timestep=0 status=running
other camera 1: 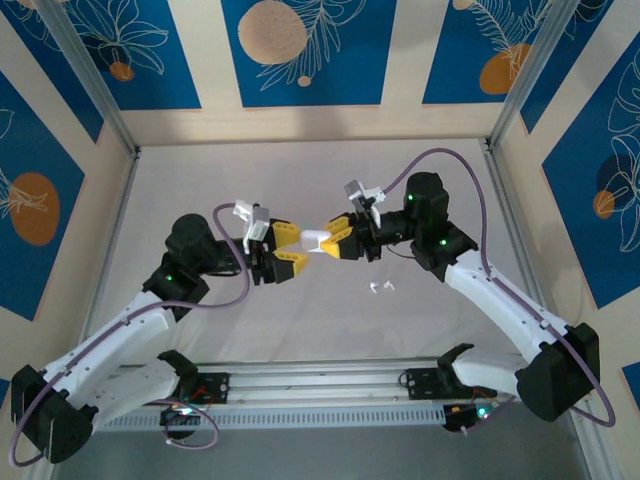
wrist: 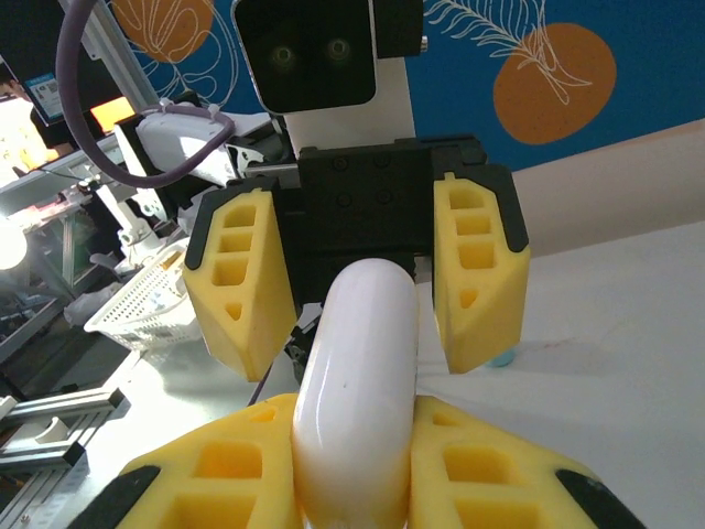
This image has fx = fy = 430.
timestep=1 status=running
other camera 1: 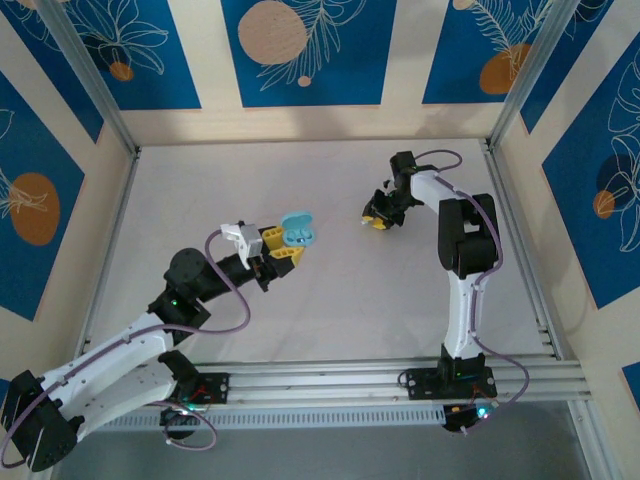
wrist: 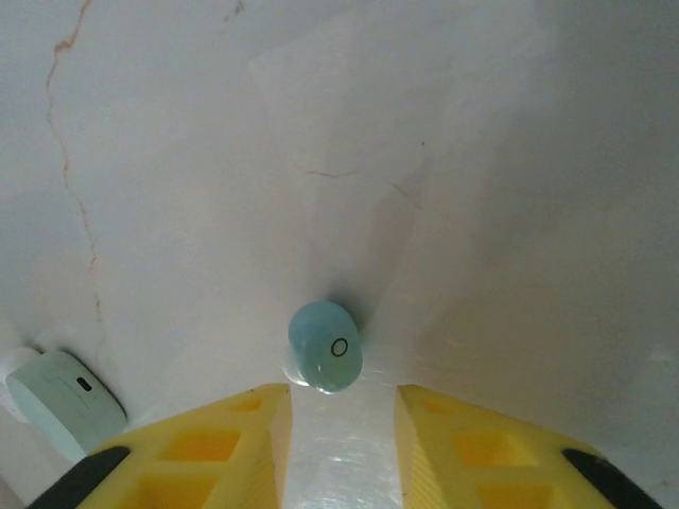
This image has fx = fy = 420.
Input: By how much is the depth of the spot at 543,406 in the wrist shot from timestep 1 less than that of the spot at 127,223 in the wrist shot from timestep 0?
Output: 1.19 m
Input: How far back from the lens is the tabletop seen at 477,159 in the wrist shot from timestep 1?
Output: Roughly 0.07 m
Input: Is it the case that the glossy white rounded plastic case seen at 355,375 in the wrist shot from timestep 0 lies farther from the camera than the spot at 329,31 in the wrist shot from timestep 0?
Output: No
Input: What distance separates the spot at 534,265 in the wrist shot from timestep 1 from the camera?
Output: Roughly 0.07 m
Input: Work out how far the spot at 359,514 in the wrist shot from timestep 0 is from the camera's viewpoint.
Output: Roughly 0.07 m
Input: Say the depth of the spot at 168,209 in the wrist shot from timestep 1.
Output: Roughly 0.11 m
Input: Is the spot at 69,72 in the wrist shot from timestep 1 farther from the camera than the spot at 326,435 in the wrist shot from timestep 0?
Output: Yes
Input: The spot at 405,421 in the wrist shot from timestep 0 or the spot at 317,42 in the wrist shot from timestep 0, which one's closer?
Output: The spot at 405,421 in the wrist shot from timestep 0
